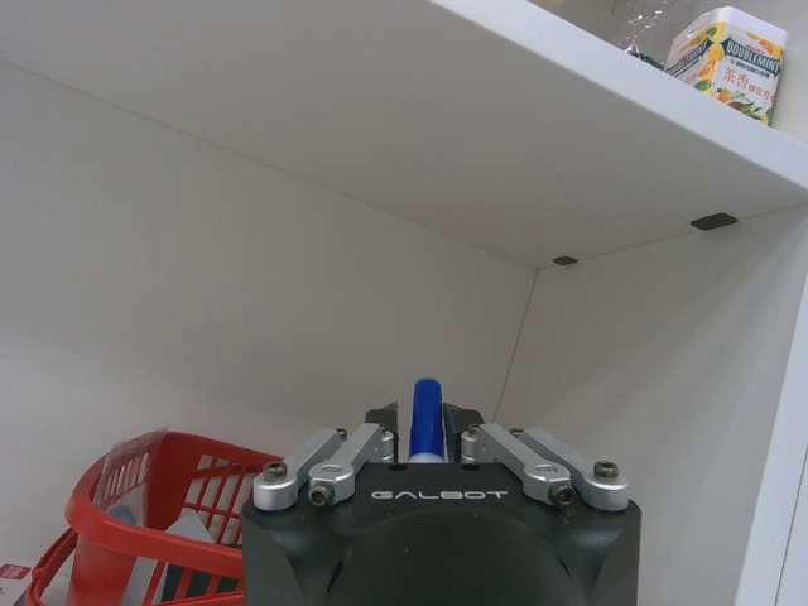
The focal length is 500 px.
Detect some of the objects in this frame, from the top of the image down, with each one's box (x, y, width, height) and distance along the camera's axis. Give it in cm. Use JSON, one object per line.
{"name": "Doublemint gum bottle", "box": [665, 8, 123, 116], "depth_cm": 23.7}
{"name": "red plastic basket", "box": [27, 433, 251, 173], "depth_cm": 33.7}

